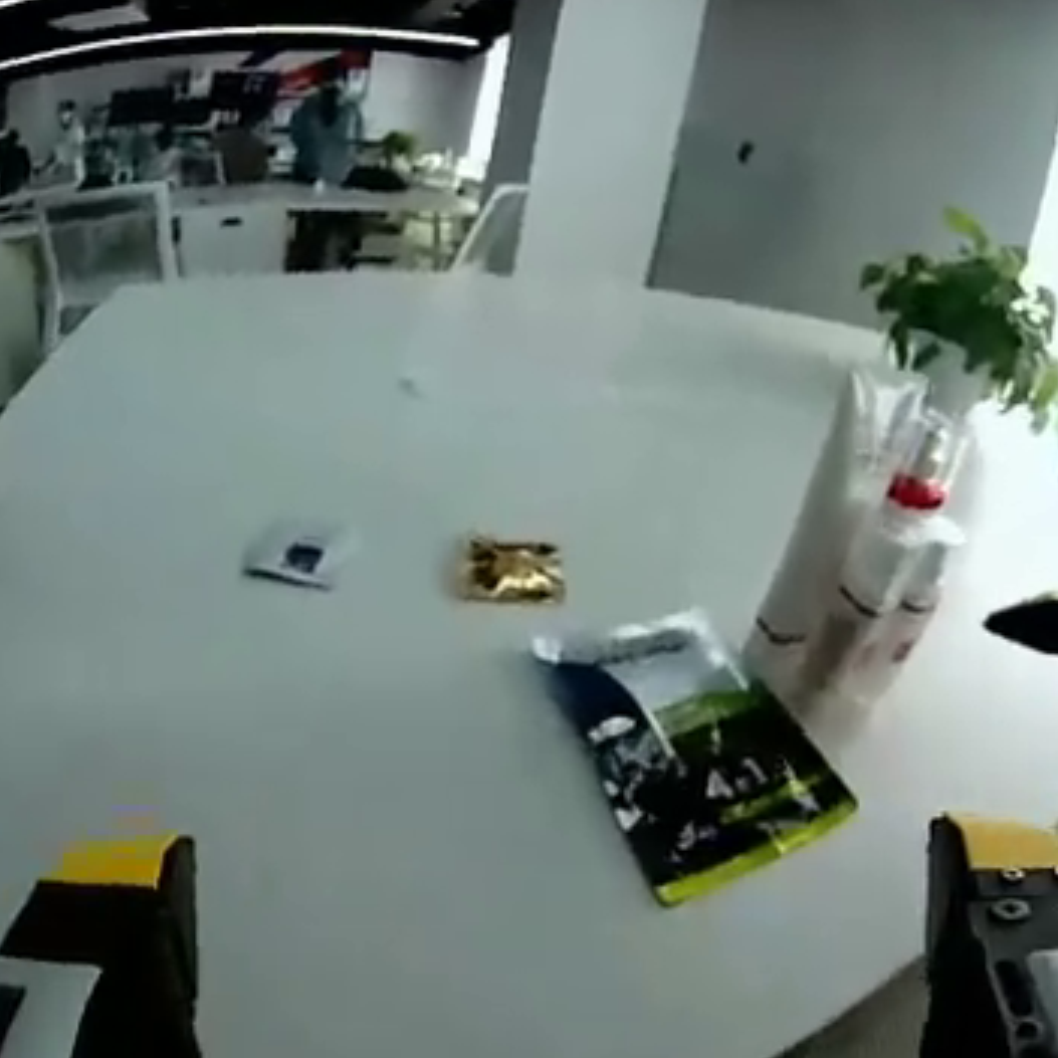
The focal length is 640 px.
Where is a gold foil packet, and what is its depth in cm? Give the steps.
Location: (507, 571)
Opposite edges: (463, 566), (562, 578)
Size in pixels = √((562 − 463)² + (578 − 566)²) = 100 px
Actual size ≈ 6.2 cm
Distance from the camera = focal length × actual size ÷ size in pixels = 640 × 6.2 ÷ 100 = 39.7 cm
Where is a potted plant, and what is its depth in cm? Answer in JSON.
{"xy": [972, 327], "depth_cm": 83.4}
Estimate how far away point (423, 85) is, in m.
4.416
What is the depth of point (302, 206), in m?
2.028
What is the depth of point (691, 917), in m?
0.226
